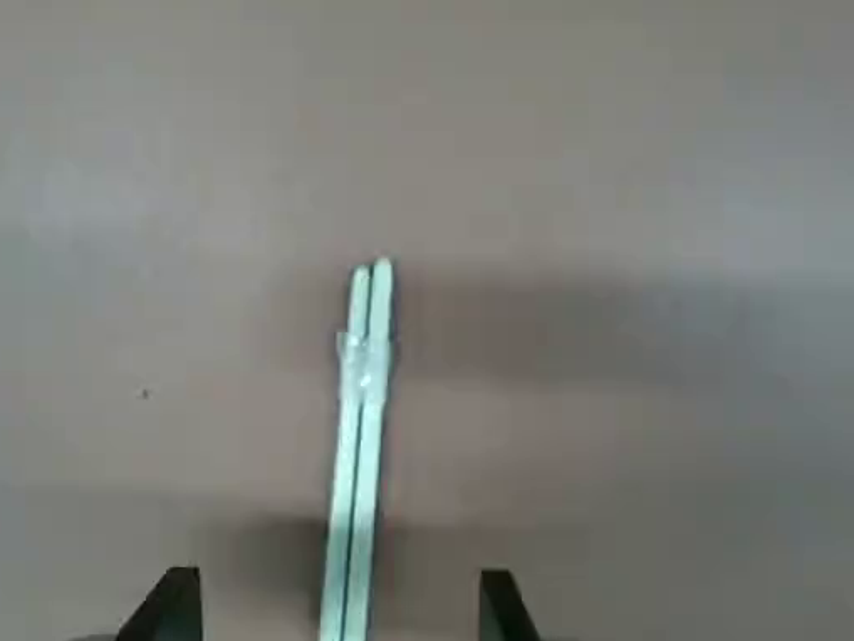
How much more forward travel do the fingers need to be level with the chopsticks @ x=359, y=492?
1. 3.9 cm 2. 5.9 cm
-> 1
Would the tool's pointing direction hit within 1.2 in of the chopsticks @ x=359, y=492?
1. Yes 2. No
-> 1
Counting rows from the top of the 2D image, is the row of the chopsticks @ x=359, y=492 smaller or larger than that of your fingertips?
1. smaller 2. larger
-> 1
